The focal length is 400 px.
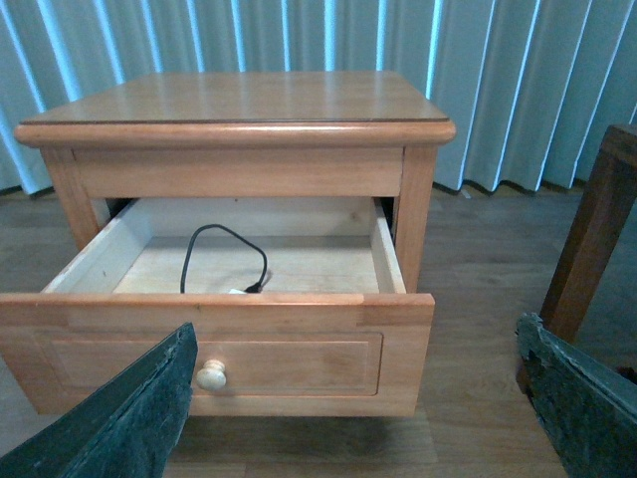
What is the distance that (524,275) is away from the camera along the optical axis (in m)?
0.99

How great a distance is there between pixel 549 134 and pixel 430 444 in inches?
44.26

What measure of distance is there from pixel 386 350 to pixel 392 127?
0.23 m

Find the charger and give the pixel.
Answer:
(237,291)

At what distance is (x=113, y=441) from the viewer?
69mm

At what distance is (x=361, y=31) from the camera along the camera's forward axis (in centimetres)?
122.6

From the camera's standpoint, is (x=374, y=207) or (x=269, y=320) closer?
(x=269, y=320)

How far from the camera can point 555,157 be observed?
1.39m

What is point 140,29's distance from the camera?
120.6 centimetres

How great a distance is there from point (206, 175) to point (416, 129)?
0.785 ft

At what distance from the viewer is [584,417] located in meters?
0.08

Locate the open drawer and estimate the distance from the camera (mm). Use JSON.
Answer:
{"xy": [300, 349], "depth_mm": 333}

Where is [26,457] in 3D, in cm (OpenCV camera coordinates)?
(-4.6, 3.3, 6.1)

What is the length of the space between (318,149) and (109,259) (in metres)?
0.29

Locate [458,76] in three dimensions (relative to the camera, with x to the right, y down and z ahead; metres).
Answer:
(0.443, -0.535, 1.254)

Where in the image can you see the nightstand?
(240, 100)

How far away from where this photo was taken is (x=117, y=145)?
16.94 inches

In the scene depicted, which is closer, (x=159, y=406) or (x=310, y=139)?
(x=159, y=406)

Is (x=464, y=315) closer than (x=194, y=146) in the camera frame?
No

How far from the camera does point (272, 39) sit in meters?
1.24
